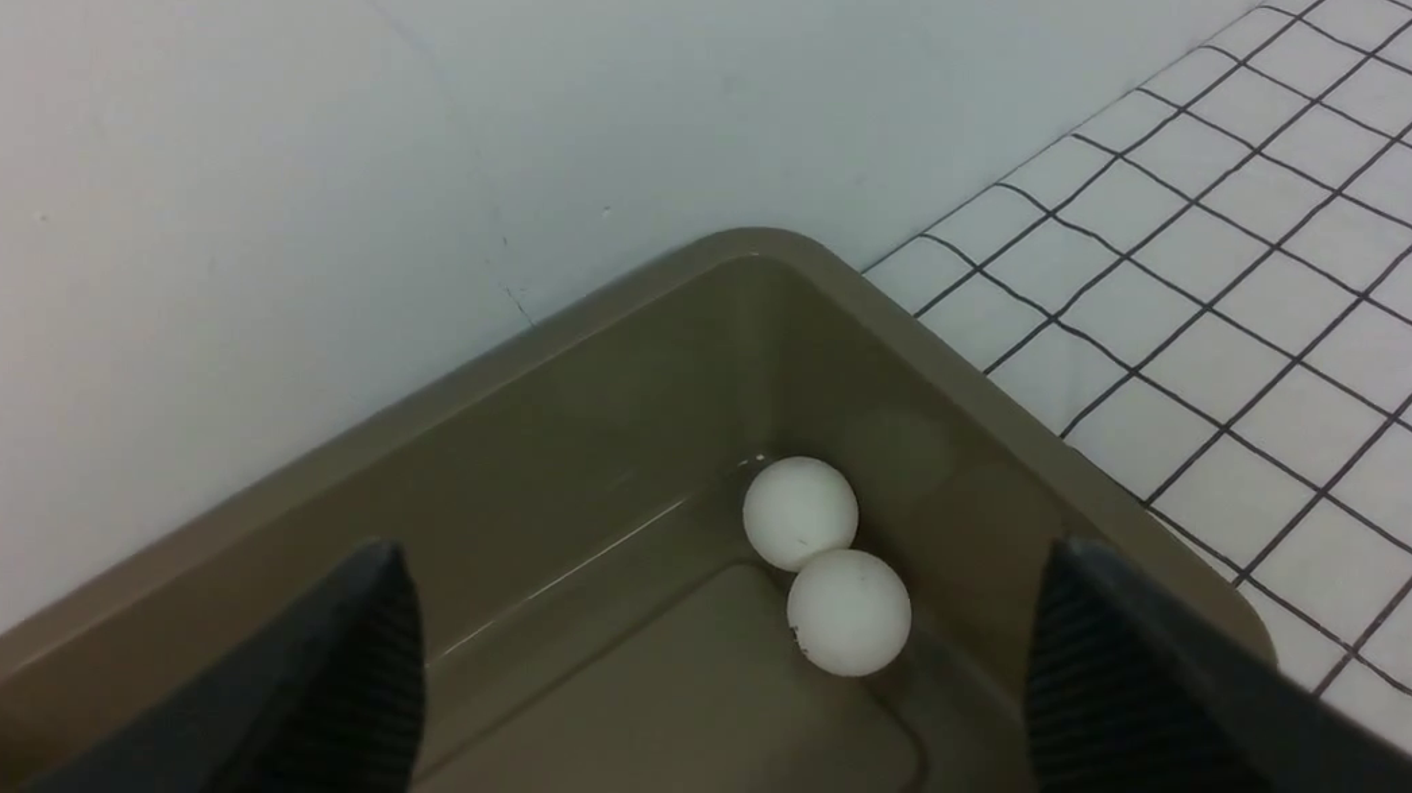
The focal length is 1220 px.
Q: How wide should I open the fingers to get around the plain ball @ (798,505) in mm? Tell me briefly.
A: Edge to edge, the plain ball @ (798,505) spans 39 millimetres.
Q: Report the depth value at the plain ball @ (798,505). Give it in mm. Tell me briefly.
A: The camera sees the plain ball @ (798,505) at a depth of 410 millimetres.
